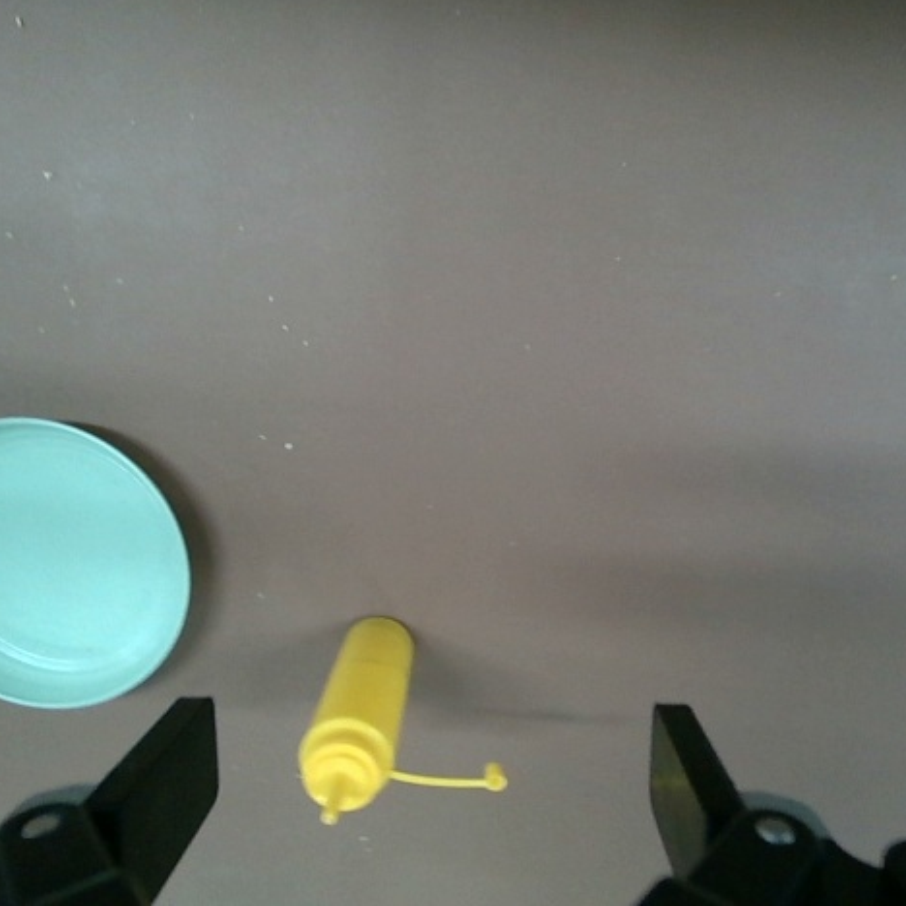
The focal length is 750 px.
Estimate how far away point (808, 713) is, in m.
0.52
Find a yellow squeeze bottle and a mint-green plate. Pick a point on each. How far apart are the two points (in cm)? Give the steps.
Yellow squeeze bottle: pixel (351, 742), depth ≈ 37.8 cm
Mint-green plate: pixel (35, 556), depth ≈ 50.6 cm
Difference across the image ≈ 25.1 cm
Depth difference = 50.6 - 37.8 = 12.8 cm
Distance = sqrt(difference across the image^2 + depth difference^2) = sqrt(25.1^2 + 12.8^2) = 28.2 cm
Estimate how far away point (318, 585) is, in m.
0.51
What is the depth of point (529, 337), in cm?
47.3
